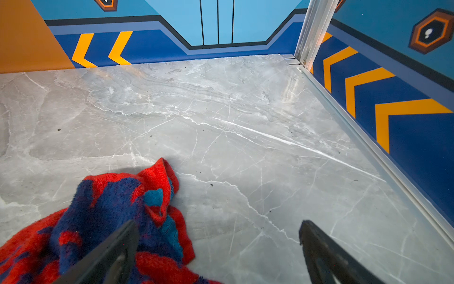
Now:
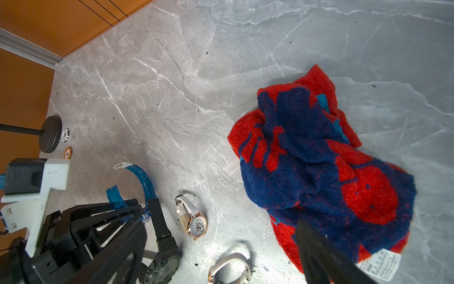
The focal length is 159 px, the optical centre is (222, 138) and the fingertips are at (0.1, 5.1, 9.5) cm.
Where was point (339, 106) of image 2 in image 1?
[180, 204]
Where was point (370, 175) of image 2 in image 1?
out of view
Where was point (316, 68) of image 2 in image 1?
[160, 161]
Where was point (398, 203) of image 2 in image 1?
out of view
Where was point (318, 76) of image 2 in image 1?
[159, 168]
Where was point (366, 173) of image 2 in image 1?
out of view
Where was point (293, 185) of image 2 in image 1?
out of view
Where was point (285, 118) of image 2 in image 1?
[101, 218]
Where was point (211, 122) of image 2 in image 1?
[4, 225]
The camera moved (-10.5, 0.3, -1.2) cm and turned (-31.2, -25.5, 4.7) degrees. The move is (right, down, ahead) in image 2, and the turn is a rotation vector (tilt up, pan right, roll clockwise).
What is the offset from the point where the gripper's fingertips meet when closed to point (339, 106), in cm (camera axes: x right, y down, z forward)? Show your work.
In image 1: (180, 204)
Lens distortion: small
Without the rotation = (180, 204) rotated by (31.2, 25.5, -4.7) degrees = (256, 112)
Shift in x = 256 - 339 = -83 px
Pixels from centre = 256 - 222 = 34 px
Depth = (focal length * move right - pixels from centre * move ahead) / shift = (159 * (-10.5) - 34 * (-1.2)) / (-83) = (-1669.5 - (-40.8)) / (-83) = -1628.7 / (-83) = 19.6 cm
Right of the camera ~ 14.5 cm
Down from the camera ~ -3.7 cm
Offset = (right, down, depth) - fingertips = (14.5, -3.7, 19.6) - (0.1, 5.1, 9.5) = (14.4, -8.8, 10.1) cm
Between the fingers? no
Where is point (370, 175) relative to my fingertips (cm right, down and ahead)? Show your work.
In image 1: out of view, so can't triangulate
Depth by eye ~ 16.4 cm
Right of the camera ~ 15.3 cm
Down from the camera ~ 3.5 cm
Offset = (right, down, depth) - fingertips = (15.3, 3.5, 16.4) - (0.1, 5.1, 9.5) = (15.2, -1.6, 6.9) cm
Between the fingers? no
